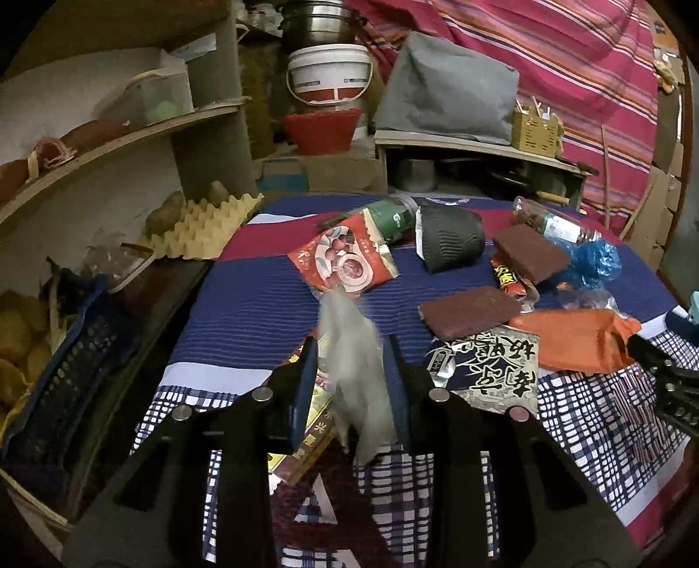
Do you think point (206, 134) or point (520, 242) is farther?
point (206, 134)

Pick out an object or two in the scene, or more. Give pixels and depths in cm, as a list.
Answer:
- grey crumpled wrapper (354, 372): 13.8 cm
- counter (245, 315): 25.5 cm

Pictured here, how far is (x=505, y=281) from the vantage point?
0.251 meters

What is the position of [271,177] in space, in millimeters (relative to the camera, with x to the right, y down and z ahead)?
(-216, -282, 693)

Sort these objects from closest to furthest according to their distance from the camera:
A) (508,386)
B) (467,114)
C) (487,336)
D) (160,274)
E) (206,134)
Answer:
(508,386) < (487,336) < (160,274) < (206,134) < (467,114)

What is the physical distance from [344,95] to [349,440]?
3.114 ft

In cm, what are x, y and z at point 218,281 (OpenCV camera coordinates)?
(-16.0, 0.3, 30.5)

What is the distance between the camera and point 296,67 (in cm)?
71.5

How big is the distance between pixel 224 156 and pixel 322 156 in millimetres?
274

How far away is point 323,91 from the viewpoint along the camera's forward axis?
0.746 m

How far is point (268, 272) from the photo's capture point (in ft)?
1.021

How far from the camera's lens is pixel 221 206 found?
25.62 inches

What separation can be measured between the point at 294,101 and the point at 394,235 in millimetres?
807

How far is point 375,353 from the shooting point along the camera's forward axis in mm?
139

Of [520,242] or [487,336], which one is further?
[520,242]

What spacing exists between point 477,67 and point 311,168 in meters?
0.635

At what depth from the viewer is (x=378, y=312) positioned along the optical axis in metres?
0.253

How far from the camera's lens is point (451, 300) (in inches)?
9.37
